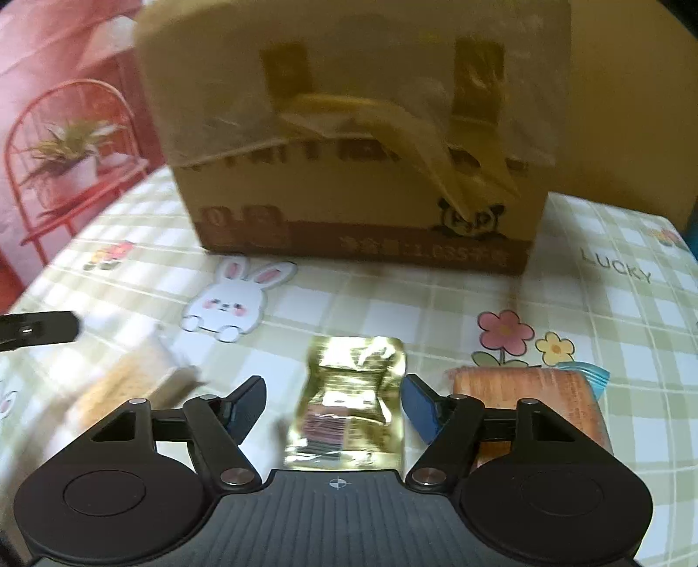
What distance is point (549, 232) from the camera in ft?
0.916

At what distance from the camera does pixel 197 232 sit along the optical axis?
283 mm

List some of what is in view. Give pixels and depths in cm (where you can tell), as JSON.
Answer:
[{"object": "orange wrapped snack", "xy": [536, 392]}, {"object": "gold foil pouch", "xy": [349, 405], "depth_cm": 18.1}, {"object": "box", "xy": [362, 152], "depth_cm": 19.5}]

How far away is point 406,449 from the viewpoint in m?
0.161

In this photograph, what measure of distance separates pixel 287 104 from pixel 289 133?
0.021 meters

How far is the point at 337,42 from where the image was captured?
0.142 meters

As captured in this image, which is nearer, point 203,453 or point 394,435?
point 203,453

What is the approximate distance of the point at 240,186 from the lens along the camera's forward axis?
0.234 meters

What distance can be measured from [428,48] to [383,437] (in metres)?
0.218

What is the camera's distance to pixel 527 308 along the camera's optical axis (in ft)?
0.711

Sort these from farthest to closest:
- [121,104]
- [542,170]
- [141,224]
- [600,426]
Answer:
[121,104]
[141,224]
[542,170]
[600,426]

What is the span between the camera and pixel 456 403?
0.300 ft

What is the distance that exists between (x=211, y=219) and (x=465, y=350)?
230 mm

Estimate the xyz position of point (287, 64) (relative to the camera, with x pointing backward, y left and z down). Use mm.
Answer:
(-156, 30, -143)

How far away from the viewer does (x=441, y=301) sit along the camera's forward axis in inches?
9.06

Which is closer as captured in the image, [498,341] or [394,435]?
[394,435]

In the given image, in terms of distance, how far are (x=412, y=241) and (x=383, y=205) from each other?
1.50 inches

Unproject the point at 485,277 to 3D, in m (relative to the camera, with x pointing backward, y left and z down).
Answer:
(-0.243, -0.118, -0.020)
